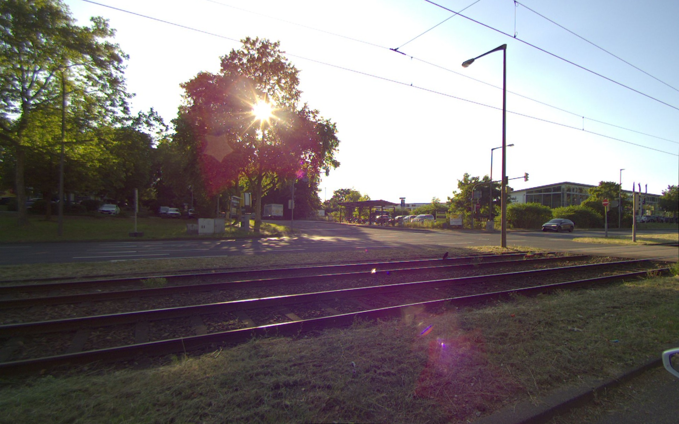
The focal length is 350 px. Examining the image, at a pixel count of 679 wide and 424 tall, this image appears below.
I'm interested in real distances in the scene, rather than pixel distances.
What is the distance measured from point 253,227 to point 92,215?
21318 mm

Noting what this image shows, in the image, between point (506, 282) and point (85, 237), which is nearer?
point (506, 282)

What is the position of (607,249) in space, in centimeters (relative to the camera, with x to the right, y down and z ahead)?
(1180, 152, 1550)

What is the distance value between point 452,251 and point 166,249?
12.1 meters

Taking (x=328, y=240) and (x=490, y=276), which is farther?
(x=328, y=240)

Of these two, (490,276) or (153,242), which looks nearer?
(490,276)

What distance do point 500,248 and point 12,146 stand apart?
37.5 m

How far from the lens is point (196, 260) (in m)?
9.96

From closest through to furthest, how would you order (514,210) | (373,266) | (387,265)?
1. (387,265)
2. (373,266)
3. (514,210)

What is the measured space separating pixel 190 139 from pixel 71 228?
1429cm

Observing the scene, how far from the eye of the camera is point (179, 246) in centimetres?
1649

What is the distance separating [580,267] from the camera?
11.1 metres

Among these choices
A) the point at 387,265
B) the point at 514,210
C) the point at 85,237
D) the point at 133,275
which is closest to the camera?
the point at 133,275

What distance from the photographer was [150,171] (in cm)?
6830

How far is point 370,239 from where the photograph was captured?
2278 cm

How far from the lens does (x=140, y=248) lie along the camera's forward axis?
1558 centimetres

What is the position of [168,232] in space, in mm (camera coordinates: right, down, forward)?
(-12629, 1255, 25307)

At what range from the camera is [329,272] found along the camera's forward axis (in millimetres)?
8799

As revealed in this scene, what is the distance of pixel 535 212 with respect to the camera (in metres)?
51.5

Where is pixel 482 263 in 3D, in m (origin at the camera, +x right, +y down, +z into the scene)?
(4.69, 1.57, 11.59)

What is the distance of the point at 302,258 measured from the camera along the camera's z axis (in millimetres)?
11066

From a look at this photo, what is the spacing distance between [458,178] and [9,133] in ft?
152

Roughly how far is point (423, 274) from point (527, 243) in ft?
46.2
